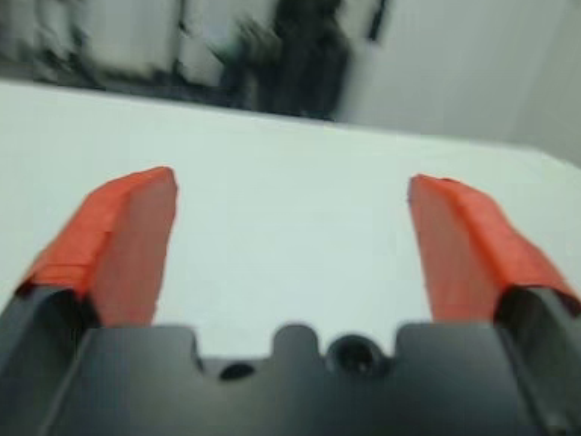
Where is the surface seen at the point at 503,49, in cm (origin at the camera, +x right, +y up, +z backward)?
(136.2, 108.0, -292.0)

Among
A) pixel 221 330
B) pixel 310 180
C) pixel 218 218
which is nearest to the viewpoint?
pixel 221 330

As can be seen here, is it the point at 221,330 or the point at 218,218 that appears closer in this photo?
the point at 221,330

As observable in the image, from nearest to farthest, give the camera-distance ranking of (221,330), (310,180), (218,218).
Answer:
(221,330)
(218,218)
(310,180)

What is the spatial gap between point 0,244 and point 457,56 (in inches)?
121.56

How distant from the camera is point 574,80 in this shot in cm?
280.0

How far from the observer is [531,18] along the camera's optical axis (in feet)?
9.389

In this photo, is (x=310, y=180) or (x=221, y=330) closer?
(x=221, y=330)

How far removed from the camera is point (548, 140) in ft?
9.721

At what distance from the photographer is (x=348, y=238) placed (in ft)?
1.238

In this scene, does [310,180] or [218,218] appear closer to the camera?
[218,218]

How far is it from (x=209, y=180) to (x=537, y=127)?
3.197 metres

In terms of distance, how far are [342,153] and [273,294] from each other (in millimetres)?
373

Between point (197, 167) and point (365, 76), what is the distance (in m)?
2.603

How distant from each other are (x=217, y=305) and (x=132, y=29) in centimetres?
287.4

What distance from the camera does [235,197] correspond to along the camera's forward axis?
38.8 cm

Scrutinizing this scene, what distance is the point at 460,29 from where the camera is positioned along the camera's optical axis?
2810 mm

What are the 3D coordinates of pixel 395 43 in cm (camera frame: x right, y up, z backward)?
(63.7, 105.8, -276.9)

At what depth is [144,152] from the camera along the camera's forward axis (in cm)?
42.3

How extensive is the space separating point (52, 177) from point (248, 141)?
0.251 meters

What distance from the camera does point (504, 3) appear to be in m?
2.791

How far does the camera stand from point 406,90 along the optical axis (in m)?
2.927

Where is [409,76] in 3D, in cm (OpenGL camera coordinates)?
(75.2, 89.4, -288.8)
